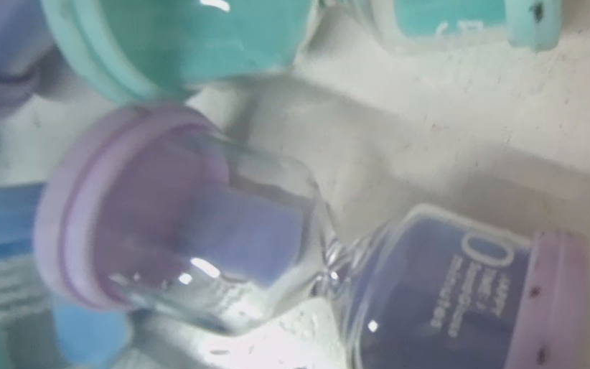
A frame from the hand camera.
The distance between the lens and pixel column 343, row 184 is 12.2 centimeters.
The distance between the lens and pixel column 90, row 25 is 11.2 centimeters.
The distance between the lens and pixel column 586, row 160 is 10.1 centimeters.
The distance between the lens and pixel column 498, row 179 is 10.9 centimeters.
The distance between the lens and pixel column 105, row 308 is 11.5 centimeters.
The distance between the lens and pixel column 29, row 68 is 13.9 centimeters.
